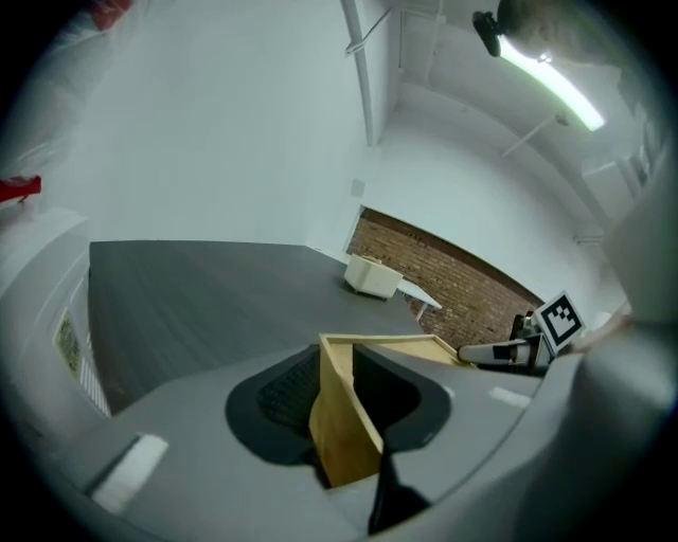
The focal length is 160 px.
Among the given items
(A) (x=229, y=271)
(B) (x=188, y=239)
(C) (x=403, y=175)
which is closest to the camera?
(A) (x=229, y=271)

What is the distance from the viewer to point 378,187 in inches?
69.86

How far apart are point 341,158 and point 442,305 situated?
209.6 cm

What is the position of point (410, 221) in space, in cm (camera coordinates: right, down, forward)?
(91.1, -60.4, 175.8)

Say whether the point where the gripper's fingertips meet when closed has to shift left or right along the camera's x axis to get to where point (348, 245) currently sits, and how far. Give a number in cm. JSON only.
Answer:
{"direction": "right", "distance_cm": 17.5}

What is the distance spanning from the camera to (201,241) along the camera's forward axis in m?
0.43

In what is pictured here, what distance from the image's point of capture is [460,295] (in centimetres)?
182.0

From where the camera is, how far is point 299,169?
0.76m

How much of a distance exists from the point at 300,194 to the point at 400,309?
0.82 metres

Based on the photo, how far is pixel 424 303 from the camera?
1127mm

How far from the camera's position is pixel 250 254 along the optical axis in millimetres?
530

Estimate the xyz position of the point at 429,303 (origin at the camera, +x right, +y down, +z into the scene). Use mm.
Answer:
(737, 239, 1120)

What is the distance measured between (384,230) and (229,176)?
1.84m

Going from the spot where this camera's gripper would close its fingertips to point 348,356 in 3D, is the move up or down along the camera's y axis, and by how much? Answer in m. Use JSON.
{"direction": "down", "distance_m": 0.022}

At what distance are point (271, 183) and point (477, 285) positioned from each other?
99.63 inches

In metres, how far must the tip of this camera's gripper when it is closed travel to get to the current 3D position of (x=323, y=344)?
0.03

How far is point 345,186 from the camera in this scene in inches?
59.84

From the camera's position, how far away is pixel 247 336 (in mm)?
199

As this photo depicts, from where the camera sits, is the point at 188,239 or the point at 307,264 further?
the point at 307,264

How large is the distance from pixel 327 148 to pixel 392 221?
1.31 m

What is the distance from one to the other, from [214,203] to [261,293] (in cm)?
38.0

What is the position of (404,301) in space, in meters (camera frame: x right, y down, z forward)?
(0.360, 0.148, 0.778)

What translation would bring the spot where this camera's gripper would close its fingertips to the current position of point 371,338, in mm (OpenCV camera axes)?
(31, 16, 50)

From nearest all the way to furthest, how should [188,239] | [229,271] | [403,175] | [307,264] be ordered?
[229,271] < [188,239] < [307,264] < [403,175]

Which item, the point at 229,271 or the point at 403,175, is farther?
the point at 403,175

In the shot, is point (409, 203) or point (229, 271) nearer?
point (229, 271)

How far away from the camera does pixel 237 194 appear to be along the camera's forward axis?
0.50 m
